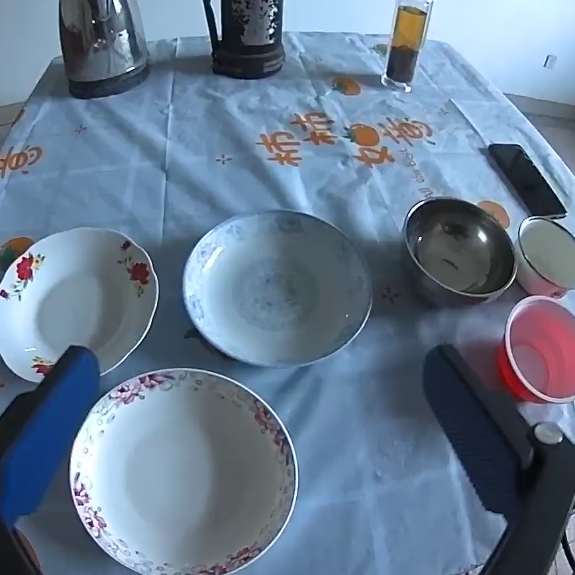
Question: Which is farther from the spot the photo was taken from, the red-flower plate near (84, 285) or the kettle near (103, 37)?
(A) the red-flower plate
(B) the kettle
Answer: B

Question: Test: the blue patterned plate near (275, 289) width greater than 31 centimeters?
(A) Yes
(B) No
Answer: B

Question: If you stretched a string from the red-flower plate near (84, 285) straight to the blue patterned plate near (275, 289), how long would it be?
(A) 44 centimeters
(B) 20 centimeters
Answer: B

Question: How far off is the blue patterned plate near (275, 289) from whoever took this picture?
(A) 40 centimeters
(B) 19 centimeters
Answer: A

